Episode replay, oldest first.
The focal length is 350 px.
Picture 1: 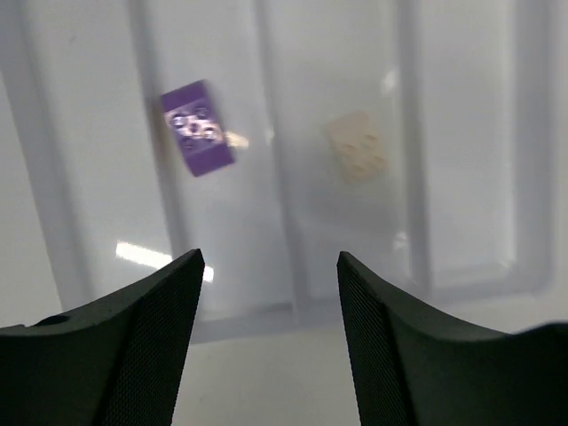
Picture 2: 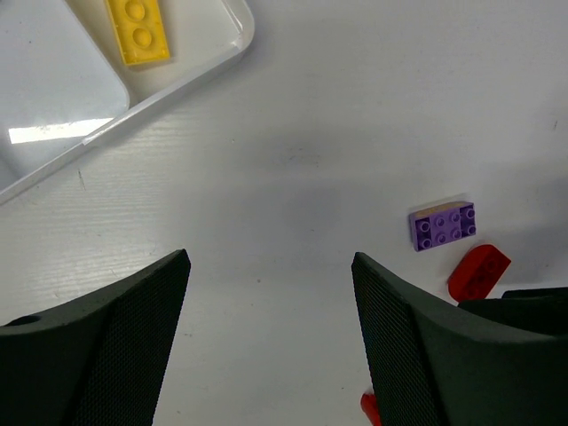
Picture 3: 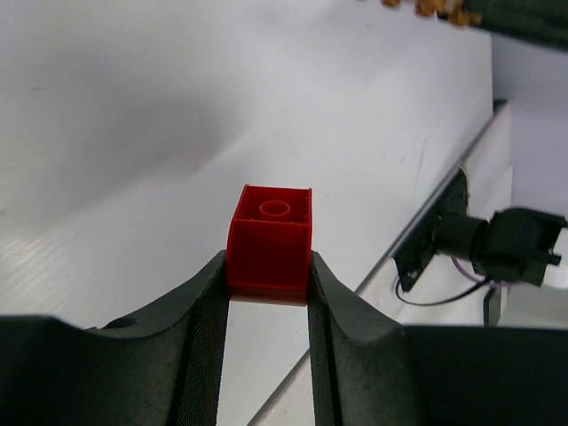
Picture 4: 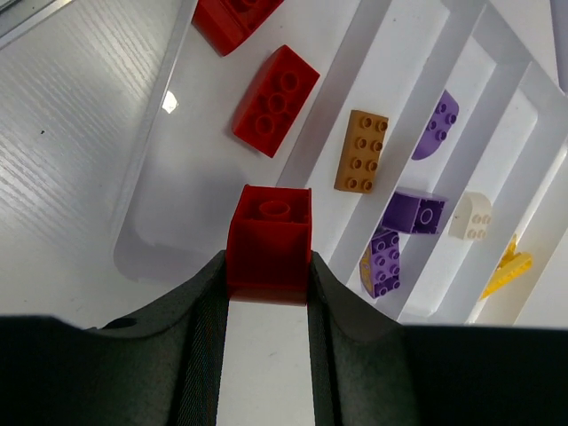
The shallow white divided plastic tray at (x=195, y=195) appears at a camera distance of 23 cm.
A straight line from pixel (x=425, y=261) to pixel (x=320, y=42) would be 21 cm long.
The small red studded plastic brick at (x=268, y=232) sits 13 cm from the camera.
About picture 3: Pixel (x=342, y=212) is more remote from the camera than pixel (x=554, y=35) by 23 cm.
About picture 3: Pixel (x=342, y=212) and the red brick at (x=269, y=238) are 24 cm apart.
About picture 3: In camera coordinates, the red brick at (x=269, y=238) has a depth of 13 cm.
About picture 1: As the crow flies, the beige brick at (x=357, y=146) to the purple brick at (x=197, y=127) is 11 cm.
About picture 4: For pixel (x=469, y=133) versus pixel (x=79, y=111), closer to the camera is pixel (x=79, y=111).
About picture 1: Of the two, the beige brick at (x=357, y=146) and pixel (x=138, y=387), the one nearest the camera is pixel (x=138, y=387).
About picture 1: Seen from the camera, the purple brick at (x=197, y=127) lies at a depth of 24 cm.
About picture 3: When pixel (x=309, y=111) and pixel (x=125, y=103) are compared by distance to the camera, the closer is pixel (x=125, y=103).
